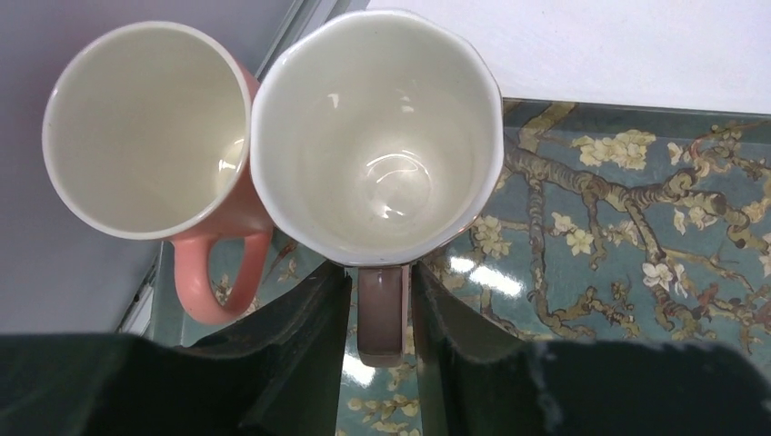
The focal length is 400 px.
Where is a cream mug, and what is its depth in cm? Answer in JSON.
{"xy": [378, 123], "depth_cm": 14.4}
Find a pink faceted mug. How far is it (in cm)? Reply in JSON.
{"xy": [148, 111], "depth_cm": 16.7}
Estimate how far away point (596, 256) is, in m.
0.22
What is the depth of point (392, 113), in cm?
14.2
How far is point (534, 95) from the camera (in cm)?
23.4
